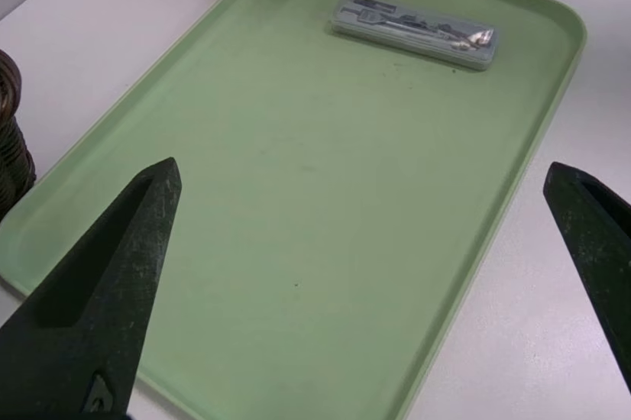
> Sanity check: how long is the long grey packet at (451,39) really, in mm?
124 mm.
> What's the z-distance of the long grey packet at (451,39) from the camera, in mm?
364 mm.
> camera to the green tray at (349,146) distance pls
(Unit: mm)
337 mm.
